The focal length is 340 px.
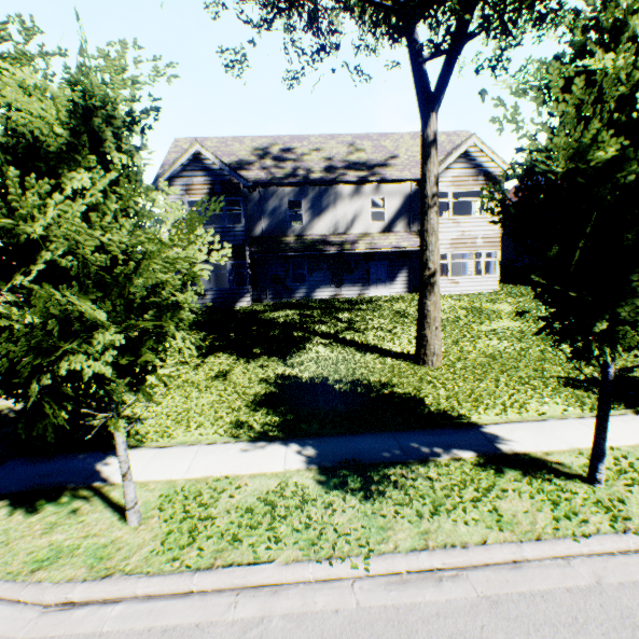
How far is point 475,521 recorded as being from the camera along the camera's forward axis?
183 inches

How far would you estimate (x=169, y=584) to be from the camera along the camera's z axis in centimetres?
397

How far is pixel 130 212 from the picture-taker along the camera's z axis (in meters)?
3.94

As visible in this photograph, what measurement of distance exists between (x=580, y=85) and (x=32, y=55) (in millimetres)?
5499

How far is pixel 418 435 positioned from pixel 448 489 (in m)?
1.73

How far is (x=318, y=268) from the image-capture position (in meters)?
21.3

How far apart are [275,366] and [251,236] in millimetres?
12018

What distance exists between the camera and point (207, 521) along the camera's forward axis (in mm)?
4940

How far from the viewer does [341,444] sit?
22.6ft

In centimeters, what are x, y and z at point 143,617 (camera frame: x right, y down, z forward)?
(-190, 322, 371)

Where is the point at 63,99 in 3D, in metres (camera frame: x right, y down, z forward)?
(-2.27, -1.94, 3.07)

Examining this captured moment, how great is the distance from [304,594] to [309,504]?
1296 millimetres

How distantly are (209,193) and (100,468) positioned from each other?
16.2m

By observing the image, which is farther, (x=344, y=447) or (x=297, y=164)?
(x=297, y=164)

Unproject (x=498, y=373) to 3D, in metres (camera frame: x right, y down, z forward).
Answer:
(5.23, 1.57, 10.03)

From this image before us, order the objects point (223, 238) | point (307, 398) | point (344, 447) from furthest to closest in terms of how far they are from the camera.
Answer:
point (223, 238)
point (307, 398)
point (344, 447)

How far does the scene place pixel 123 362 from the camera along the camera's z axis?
3.89m

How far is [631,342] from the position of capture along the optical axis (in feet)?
12.7

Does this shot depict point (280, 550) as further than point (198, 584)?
Yes

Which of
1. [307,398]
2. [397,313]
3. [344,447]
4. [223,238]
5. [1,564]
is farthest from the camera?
[223,238]

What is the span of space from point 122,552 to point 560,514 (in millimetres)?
5915

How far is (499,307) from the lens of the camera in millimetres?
17366

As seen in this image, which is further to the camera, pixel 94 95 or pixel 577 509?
pixel 577 509
